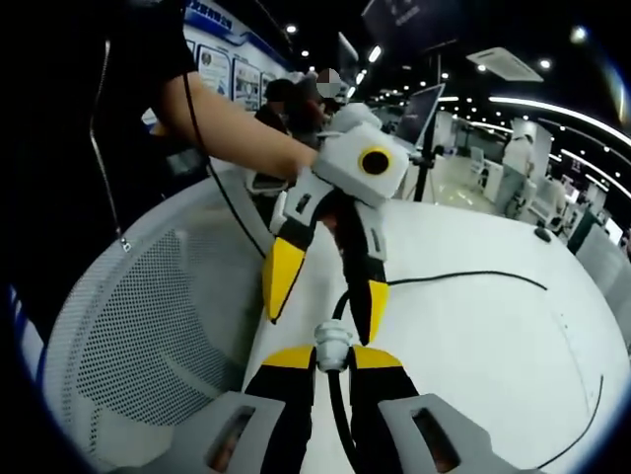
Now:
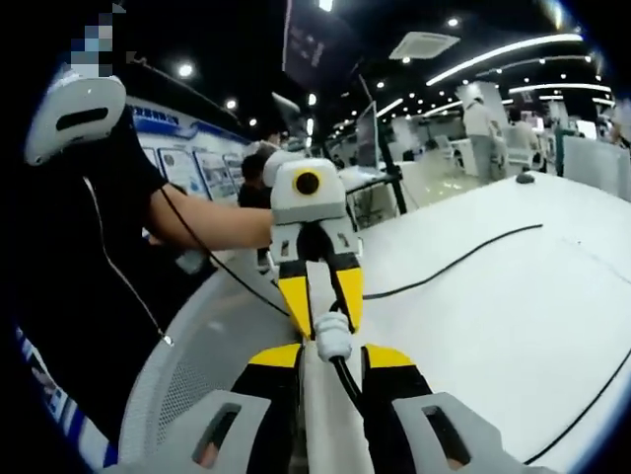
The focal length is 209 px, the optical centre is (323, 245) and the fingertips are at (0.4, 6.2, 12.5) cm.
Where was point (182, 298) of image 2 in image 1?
[156, 196]
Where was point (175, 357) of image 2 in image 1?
[127, 263]
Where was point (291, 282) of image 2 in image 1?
[290, 249]
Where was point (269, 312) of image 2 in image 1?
[242, 239]
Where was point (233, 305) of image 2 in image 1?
[207, 220]
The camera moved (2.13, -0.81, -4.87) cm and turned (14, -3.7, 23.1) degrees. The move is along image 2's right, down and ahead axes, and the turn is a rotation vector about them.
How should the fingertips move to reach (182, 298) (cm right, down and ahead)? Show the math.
Match in image 1: (156, 196)
Lens distortion: too large to triangulate
Depth by eye ≈ 24.7 cm
Right of the camera ≈ -20.5 cm
Down from the camera ≈ 7.8 cm
From the fingertips = (right, down, depth) − fingertips = (-20.5, 7.8, 24.7) − (0.4, 6.2, 12.5) = (-20.9, 1.6, 12.2) cm
Is that point where the fingertips would close? no
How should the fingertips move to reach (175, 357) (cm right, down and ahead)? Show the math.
Match in image 1: (127, 263)
Lens distortion: too large to triangulate
Depth by eye ≈ 17.6 cm
Right of the camera ≈ -17.8 cm
Down from the camera ≈ 13.5 cm
From the fingertips = (right, down, depth) − fingertips = (-17.8, 13.5, 17.6) − (0.4, 6.2, 12.5) = (-18.2, 7.3, 5.1) cm
Is that point where the fingertips would close? no
